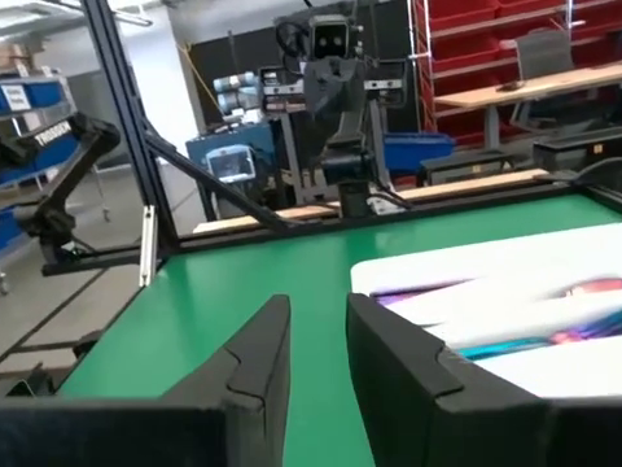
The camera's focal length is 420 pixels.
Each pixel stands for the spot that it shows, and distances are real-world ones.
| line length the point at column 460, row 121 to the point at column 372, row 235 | 3.25 m |
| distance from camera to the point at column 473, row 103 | 3.10 m |
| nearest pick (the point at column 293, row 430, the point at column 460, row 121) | the point at column 293, row 430 |
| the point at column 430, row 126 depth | 3.65 m |
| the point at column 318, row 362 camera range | 0.42 m |
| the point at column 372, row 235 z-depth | 0.71 m |
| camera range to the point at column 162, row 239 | 0.77 m |
